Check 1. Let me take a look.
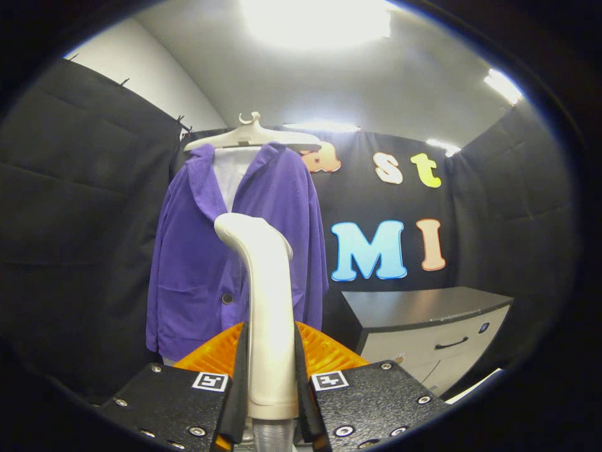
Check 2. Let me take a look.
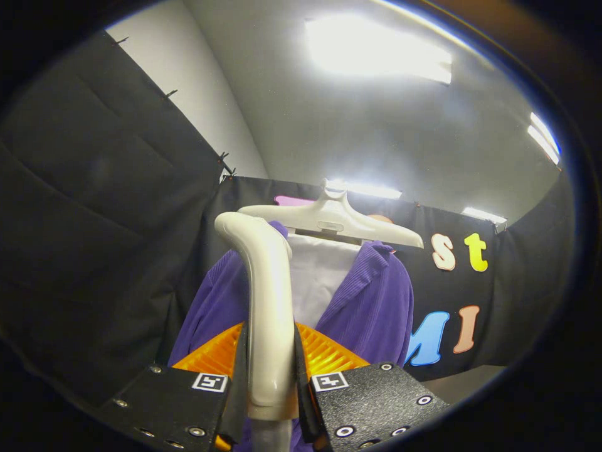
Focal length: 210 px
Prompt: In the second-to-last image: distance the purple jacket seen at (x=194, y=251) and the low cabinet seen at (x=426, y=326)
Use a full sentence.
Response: The Euclidean distance from the purple jacket seen at (x=194, y=251) to the low cabinet seen at (x=426, y=326) measures 51.3 centimeters.

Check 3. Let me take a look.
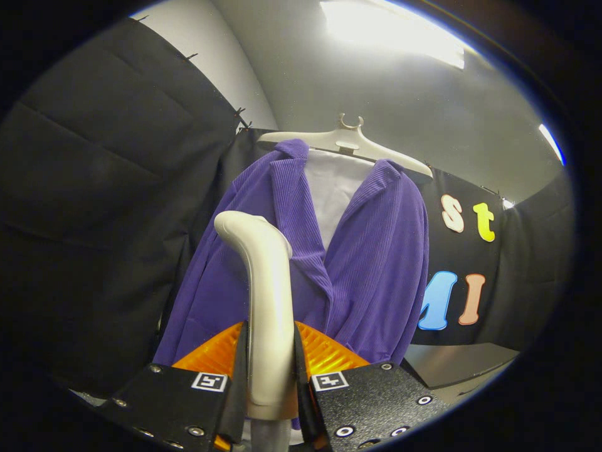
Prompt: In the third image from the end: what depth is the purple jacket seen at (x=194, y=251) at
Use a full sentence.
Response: Measured from the camera, the purple jacket seen at (x=194, y=251) is 36.7 centimeters away.

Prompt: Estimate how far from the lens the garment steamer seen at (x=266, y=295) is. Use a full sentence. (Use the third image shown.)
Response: The distance between the lens and the garment steamer seen at (x=266, y=295) is 11.9 centimeters.

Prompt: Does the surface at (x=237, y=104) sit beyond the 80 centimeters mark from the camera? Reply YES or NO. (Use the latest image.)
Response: YES

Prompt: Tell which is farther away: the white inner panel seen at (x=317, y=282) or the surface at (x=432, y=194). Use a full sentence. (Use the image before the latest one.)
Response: Comparing how far the white inner panel seen at (x=317, y=282) and the surface at (x=432, y=194) are from the camera, the farther is the surface at (x=432, y=194).

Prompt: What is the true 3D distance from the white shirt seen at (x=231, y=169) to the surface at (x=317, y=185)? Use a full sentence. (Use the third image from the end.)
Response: Between the white shirt seen at (x=231, y=169) and the surface at (x=317, y=185), the distance is 63.5 centimeters.

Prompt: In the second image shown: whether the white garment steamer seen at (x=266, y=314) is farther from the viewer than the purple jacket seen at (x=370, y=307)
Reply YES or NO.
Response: NO

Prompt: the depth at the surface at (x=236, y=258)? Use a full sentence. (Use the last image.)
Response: Seen from the camera, the surface at (x=236, y=258) lies at a depth of 26.8 centimeters.

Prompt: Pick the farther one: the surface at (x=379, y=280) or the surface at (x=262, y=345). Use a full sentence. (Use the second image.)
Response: Looking at the surface at (x=379, y=280) and the surface at (x=262, y=345), the one further back is the surface at (x=379, y=280).

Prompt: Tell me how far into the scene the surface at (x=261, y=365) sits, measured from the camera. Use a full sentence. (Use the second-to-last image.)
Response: In camera coordinates, the surface at (x=261, y=365) has a depth of 8.1 centimeters.

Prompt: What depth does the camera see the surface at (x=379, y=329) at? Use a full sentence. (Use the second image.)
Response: By my estimate, the surface at (x=379, y=329) is 24.7 centimeters from the camera.

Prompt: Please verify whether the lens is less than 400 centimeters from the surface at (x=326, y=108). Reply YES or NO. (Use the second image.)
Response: YES

